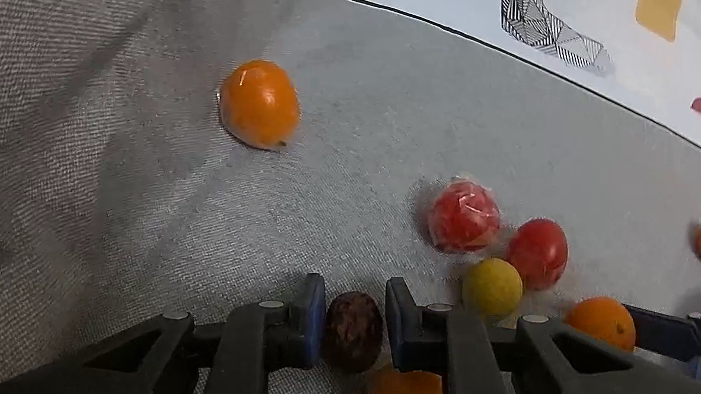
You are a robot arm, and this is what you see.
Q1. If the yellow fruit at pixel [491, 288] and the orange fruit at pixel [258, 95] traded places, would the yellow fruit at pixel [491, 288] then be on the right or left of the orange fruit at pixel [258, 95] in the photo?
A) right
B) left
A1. B)

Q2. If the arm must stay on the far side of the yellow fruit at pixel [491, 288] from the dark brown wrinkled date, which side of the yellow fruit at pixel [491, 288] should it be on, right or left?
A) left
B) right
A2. B)

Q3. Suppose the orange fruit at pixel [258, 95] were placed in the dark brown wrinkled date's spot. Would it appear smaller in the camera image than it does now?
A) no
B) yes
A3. A)

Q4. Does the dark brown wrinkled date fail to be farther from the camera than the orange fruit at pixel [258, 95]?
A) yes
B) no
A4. A)

